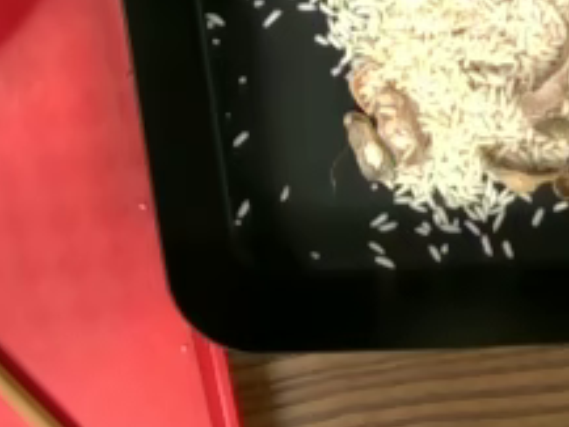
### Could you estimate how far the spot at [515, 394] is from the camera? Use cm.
29 cm

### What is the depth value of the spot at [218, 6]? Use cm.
27 cm

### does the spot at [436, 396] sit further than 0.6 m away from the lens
No

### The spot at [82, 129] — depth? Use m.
0.29 m

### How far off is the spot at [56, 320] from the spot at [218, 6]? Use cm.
13 cm

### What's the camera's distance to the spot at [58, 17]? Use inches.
11 in

